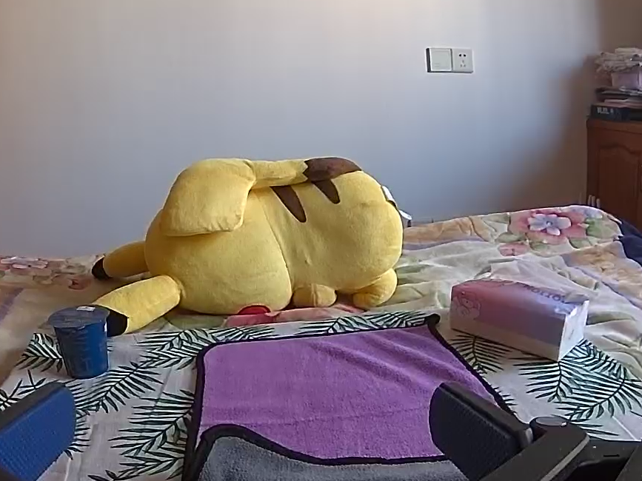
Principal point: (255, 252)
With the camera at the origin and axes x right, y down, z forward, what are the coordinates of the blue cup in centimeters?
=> (-18.7, 7.4, 55.7)
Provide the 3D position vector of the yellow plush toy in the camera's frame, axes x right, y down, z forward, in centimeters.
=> (-2.3, -3.2, 76.5)
